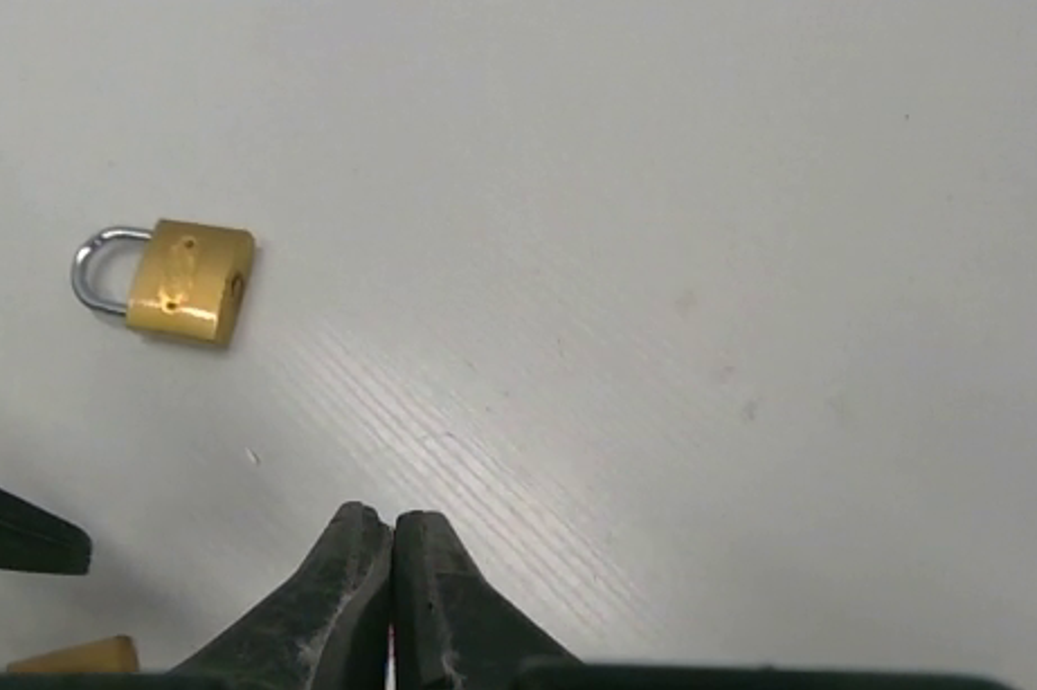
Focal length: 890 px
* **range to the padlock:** 34.1 centimetres
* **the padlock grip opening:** 4.5 centimetres
